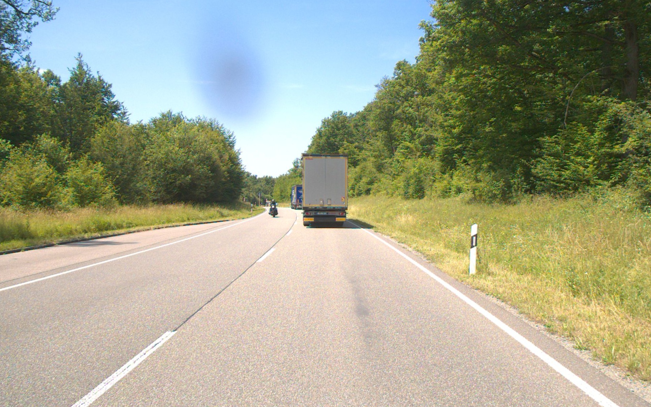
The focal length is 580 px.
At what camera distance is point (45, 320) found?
752cm

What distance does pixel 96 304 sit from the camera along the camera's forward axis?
868 cm

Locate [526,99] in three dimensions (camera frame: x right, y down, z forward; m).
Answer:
(12.00, -5.93, 34.52)

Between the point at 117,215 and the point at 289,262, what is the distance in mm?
23627

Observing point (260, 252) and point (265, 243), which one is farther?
point (265, 243)

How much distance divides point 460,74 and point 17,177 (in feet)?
84.2

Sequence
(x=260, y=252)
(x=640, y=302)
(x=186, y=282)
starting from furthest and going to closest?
(x=260, y=252) > (x=186, y=282) > (x=640, y=302)

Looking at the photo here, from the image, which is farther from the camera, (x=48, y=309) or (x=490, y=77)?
(x=490, y=77)

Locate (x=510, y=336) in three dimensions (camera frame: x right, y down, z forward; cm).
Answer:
(214, 147, 673)

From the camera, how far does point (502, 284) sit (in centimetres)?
1065

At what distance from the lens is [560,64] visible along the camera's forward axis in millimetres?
29506

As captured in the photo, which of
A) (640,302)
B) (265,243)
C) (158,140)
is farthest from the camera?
(158,140)

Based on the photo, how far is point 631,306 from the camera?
8.55 meters

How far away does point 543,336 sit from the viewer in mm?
6711

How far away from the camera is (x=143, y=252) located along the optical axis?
17.4 metres

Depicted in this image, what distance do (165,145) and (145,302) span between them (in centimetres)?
4868

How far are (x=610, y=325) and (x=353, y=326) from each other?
331 centimetres

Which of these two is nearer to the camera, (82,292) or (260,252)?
(82,292)

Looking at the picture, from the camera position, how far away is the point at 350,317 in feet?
25.3

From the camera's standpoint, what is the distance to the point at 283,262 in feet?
48.2

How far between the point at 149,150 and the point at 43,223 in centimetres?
2780

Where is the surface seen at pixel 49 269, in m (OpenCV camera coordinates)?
(-6.18, 1.41, 13.23)

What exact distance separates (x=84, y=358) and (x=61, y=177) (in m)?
39.2
